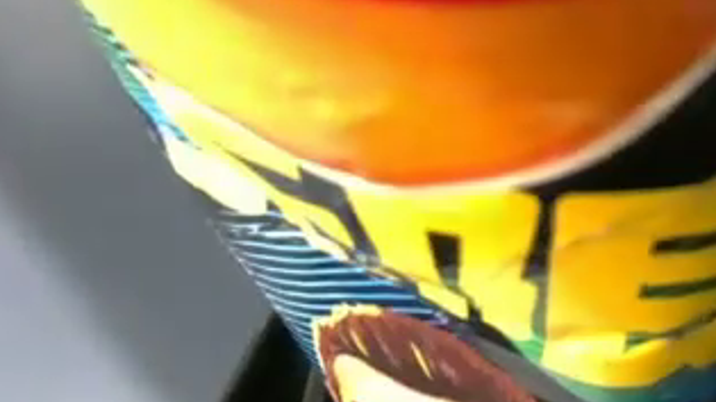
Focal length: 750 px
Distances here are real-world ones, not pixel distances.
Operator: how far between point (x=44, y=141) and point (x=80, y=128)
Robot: 12 millimetres
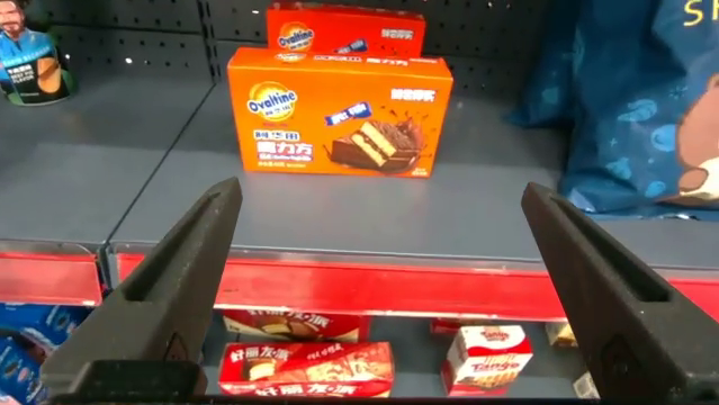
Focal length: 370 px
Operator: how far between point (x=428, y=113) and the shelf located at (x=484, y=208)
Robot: 101 millimetres
